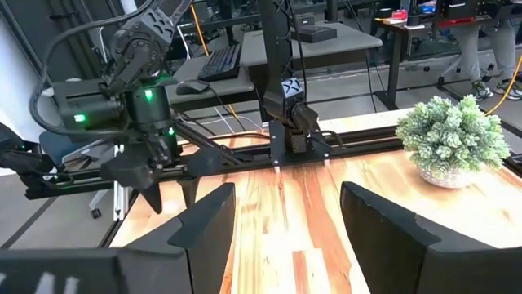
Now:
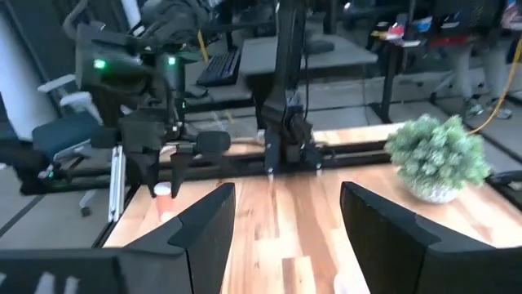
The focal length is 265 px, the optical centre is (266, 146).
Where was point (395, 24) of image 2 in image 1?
[399, 9]
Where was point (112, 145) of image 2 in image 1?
moved
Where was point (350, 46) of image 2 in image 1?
[353, 33]
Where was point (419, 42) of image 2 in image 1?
[424, 26]
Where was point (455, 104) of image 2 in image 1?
[464, 88]
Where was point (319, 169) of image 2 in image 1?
[327, 158]
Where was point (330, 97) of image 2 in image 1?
[335, 87]
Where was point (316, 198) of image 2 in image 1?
[325, 188]
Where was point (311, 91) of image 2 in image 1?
[313, 82]
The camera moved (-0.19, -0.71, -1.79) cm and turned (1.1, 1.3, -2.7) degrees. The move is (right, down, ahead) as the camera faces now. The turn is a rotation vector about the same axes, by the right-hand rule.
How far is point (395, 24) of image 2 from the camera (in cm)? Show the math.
Match in image 1: (399, 9)
Lens distortion: small
Without the rotation = (399, 9) rotated by (-1.1, -1.3, 2.7) degrees = (396, 23)
Disparity in x = 396 − 395 = 1 px, too small to triangulate
Depth ≈ 231.5 cm
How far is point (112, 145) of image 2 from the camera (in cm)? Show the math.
Match in image 1: it moved, so can't triangulate
Depth ≈ 34.4 cm
